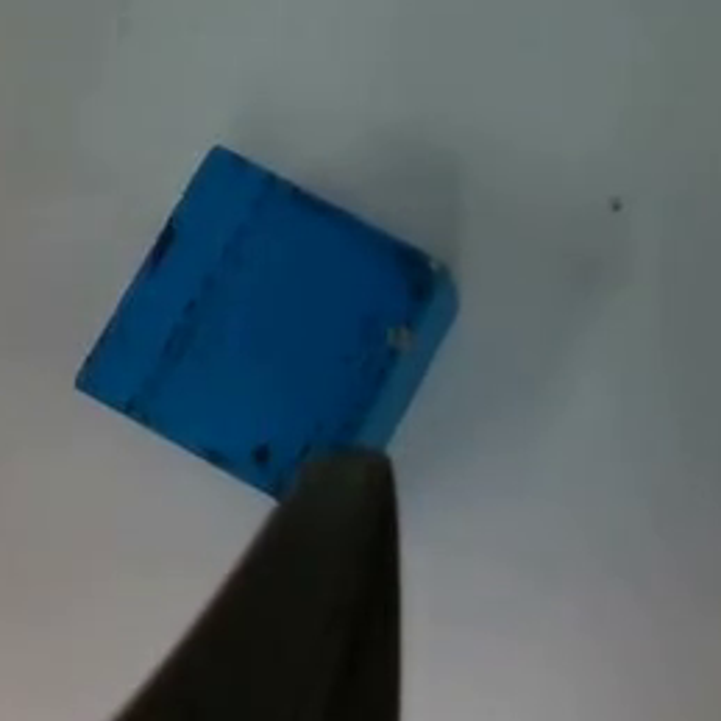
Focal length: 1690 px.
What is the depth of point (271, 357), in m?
0.292
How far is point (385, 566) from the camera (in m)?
0.106
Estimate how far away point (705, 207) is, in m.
0.345
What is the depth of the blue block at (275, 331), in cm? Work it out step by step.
Real size ~ 4.7 cm
Opposite edges: (206, 457), (341, 213)
Size in pixels = sqrt((341 - 206)**2 + (457 - 213)**2) = 279 px
Depth = focal length * real size / size in pixels = 1690 * 4.7 / 279 = 28.5 cm
